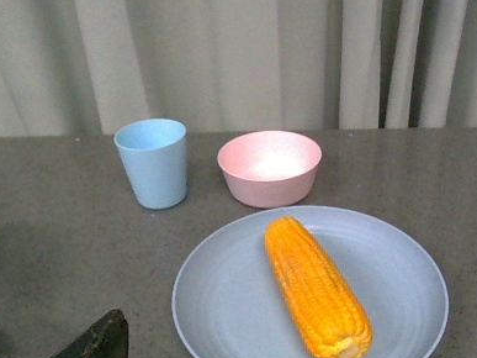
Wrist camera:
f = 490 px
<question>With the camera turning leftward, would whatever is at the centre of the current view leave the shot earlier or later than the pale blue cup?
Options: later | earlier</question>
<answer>earlier</answer>
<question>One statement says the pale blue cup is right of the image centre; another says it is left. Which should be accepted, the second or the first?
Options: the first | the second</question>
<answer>the second</answer>
